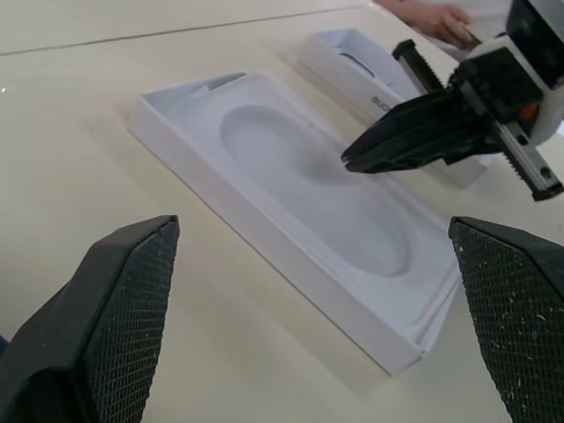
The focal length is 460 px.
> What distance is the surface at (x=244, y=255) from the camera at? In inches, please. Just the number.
9.0
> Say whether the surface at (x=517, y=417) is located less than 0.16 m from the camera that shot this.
yes
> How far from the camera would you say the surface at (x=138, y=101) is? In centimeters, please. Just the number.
23.5
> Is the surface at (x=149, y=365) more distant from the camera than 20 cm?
no
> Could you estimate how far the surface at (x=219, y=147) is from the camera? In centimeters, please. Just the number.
25.8
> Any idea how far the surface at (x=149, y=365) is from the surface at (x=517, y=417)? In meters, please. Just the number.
0.065
